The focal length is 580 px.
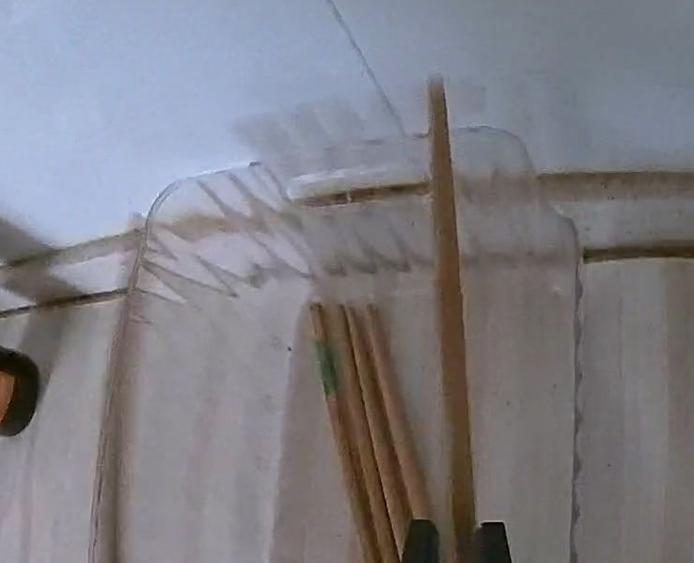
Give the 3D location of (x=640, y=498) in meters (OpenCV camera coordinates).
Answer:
(0.114, 0.083, 0.194)

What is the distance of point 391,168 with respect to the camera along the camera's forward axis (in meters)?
0.216

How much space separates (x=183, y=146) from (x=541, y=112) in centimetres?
13.3

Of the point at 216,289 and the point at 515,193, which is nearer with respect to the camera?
the point at 515,193

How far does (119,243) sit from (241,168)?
0.116 m

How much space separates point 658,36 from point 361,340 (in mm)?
185

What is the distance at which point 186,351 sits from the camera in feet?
1.039

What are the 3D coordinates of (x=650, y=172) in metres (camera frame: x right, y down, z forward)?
(0.106, -0.043, 0.186)

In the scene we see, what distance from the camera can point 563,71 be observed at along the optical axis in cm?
15.4

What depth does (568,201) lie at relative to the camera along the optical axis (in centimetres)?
21.0

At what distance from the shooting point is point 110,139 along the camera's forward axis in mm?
220

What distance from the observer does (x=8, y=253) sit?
13.58 inches

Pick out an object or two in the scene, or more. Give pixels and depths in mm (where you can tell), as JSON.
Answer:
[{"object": "single wooden chopstick", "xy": [449, 278], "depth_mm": 136}, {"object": "clear plastic tray", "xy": [158, 278]}]

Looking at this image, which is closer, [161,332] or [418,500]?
[418,500]

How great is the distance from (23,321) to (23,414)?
0.085 meters

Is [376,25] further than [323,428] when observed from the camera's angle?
No

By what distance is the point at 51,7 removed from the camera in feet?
0.493

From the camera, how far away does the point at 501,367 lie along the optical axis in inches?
9.41
